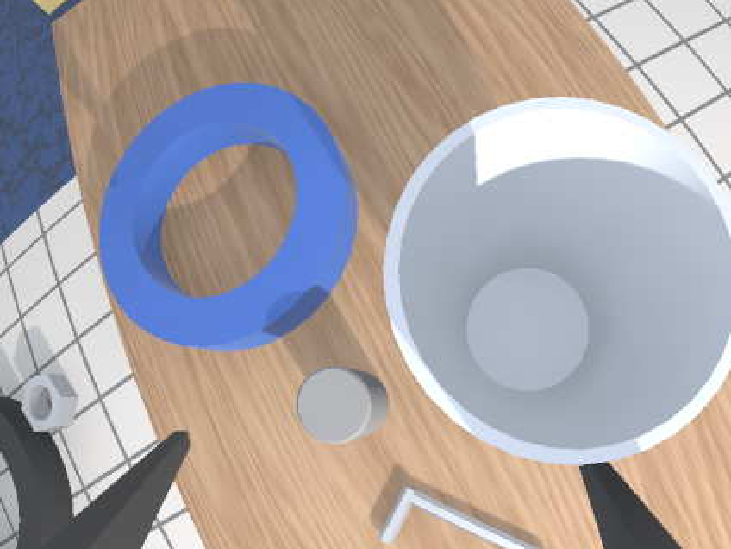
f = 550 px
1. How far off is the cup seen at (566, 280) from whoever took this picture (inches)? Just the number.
7.9
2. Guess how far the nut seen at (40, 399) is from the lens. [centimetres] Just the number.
23.7
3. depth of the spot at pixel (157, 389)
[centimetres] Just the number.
23.0
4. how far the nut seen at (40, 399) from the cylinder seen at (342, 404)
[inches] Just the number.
6.7
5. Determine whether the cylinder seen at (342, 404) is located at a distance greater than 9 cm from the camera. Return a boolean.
true
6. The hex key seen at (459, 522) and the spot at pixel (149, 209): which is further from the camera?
spot at pixel (149, 209)
